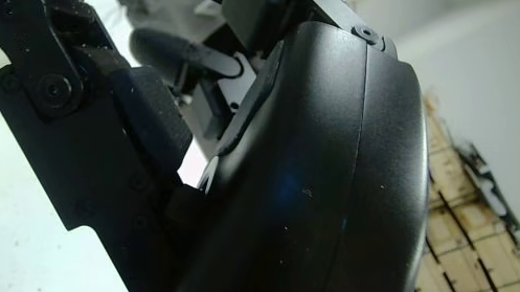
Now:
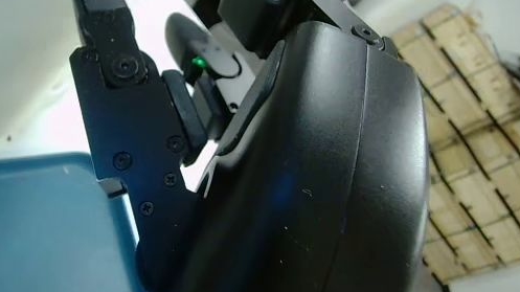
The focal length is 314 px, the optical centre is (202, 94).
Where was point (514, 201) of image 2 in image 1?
[461, 288]
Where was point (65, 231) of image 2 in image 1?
out of view
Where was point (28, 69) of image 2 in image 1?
out of view
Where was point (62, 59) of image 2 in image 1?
out of view
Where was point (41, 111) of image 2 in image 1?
out of view
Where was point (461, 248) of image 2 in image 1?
out of view
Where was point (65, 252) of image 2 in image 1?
out of view
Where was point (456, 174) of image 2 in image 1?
hidden
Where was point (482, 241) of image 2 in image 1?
out of view
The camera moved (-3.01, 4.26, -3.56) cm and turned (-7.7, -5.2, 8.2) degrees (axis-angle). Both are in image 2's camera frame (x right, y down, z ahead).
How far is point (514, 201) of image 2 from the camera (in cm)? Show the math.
Match in image 1: (461, 288)
Lens distortion: too large to triangulate
Depth ≈ 254.9 cm
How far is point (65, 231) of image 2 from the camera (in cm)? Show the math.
Match in image 1: out of view, so can't triangulate
Depth ≈ 22.9 cm
